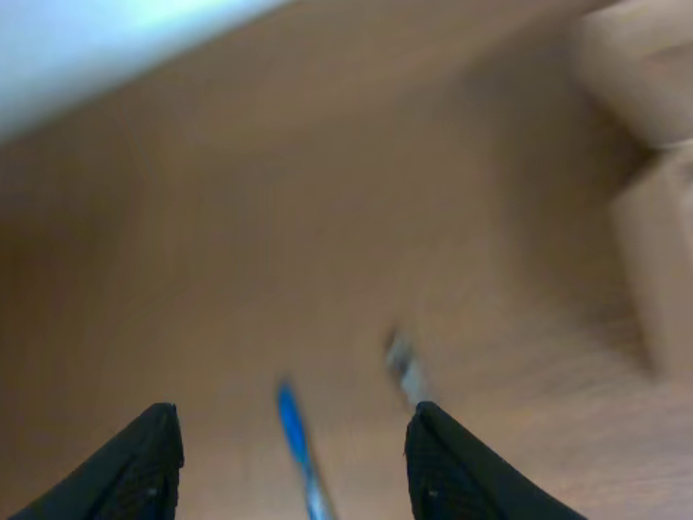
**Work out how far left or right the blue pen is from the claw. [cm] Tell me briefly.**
1 cm to the right or so.

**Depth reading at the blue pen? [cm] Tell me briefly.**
Approximately 37 cm.

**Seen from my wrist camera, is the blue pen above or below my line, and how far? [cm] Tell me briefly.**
26 cm down in the tool frame.

